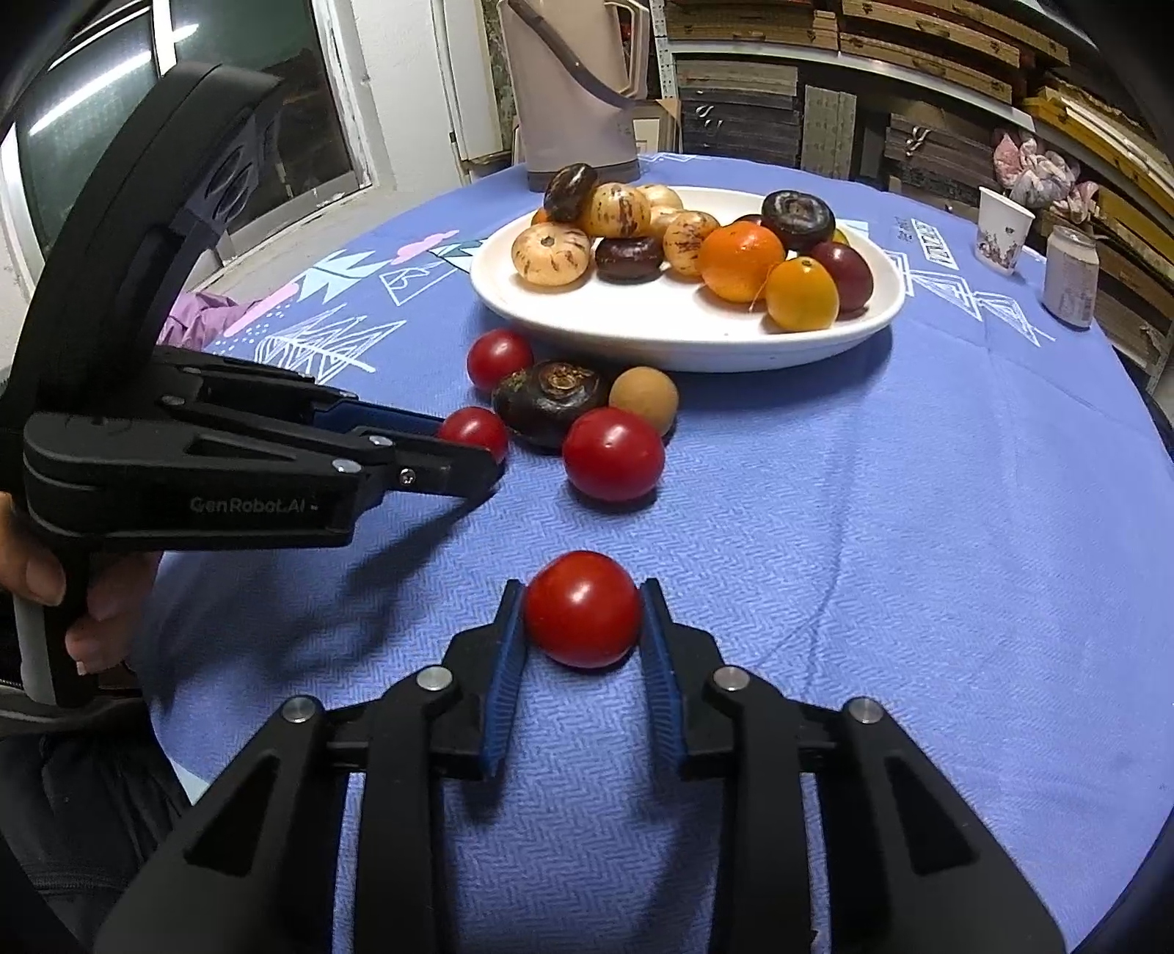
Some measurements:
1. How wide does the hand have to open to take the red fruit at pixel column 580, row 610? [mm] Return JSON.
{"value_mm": 30}
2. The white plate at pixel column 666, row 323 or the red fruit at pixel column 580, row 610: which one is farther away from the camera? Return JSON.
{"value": "white plate"}
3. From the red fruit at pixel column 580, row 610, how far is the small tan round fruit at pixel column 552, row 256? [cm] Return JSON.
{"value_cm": 20.6}
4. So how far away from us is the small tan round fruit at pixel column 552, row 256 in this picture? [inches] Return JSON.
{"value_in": 9.2}
